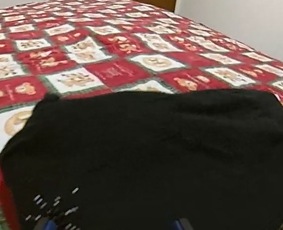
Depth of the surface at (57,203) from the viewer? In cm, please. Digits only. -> 12.3
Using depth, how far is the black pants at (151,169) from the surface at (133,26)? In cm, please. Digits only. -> 61.1
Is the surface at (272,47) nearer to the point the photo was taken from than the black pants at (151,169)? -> No
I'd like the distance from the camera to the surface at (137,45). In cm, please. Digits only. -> 52.2
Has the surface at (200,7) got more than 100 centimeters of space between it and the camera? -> Yes
